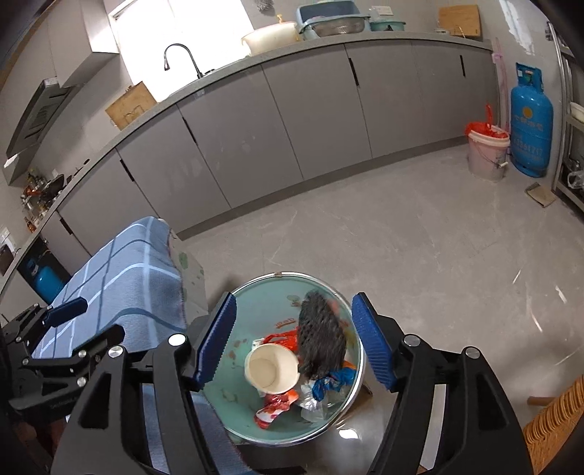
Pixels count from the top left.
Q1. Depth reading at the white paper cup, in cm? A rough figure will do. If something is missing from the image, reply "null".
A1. 27 centimeters.

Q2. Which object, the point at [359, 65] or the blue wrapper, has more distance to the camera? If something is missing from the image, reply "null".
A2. I think the point at [359, 65].

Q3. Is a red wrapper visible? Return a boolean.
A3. true

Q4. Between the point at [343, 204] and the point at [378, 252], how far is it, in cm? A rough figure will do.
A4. About 35 centimeters.

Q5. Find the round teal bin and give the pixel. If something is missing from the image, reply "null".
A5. [256, 283]

